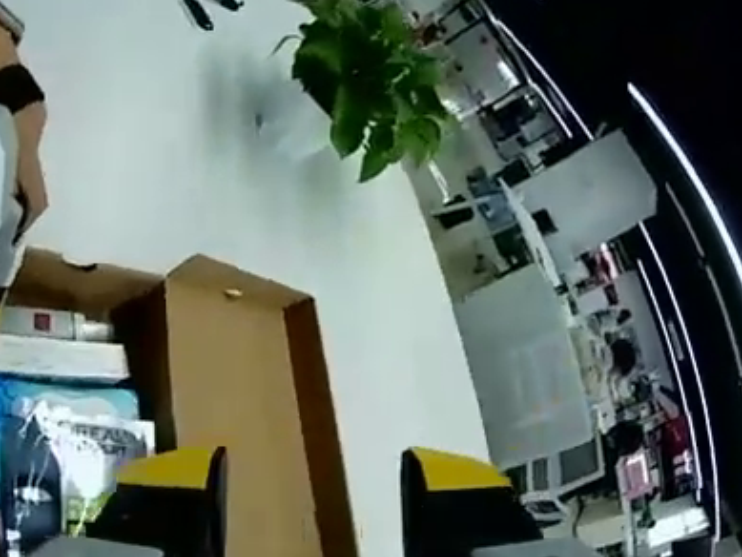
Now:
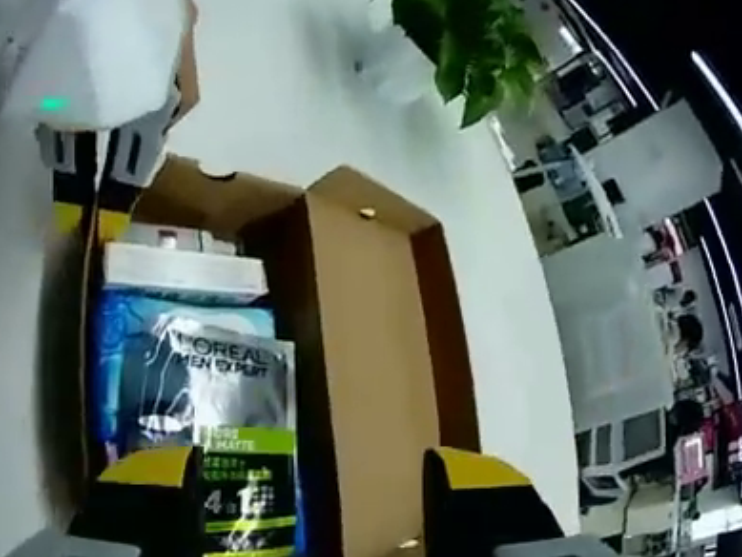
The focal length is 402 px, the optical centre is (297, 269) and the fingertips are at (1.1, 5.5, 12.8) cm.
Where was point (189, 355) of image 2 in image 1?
[54, 436]
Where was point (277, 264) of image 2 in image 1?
[138, 349]
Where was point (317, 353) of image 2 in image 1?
[172, 434]
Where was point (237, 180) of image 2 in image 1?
[98, 270]
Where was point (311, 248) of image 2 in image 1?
[166, 337]
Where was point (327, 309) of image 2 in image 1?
[178, 395]
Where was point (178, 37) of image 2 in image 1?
[6, 165]
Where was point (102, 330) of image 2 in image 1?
out of view
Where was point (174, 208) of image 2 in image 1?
[48, 292]
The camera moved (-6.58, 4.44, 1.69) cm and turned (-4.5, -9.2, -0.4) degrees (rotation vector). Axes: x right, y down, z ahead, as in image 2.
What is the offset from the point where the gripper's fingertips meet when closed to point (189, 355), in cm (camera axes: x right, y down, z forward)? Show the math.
In image 1: (54, 436)
Lens distortion: too large to triangulate
Depth by eye: about 25.4 cm
Right of the camera: about -7.1 cm
Down from the camera: about 5.7 cm
From the fingertips = (right, down, depth) - fingertips = (-7.1, 5.7, 25.4) - (1.1, 5.5, 12.8) = (-8.2, 0.2, 12.6) cm
Between the fingers? no
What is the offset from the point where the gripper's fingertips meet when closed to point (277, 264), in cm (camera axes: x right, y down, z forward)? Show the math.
In image 1: (138, 349)
Lens distortion: too large to triangulate
Depth by eye: about 34.3 cm
Right of the camera = (x - centre x) * depth / focal length = (277 - 297) * 34.3 / 402 = -1.7 cm
Down from the camera = (y - centre y) * depth / focal length = (264 - 269) * 34.3 / 402 = -0.4 cm
From the fingertips = (right, down, depth) - fingertips = (-1.7, -0.4, 34.3) - (1.1, 5.5, 12.8) = (-2.8, -5.9, 21.5) cm
Between the fingers? no
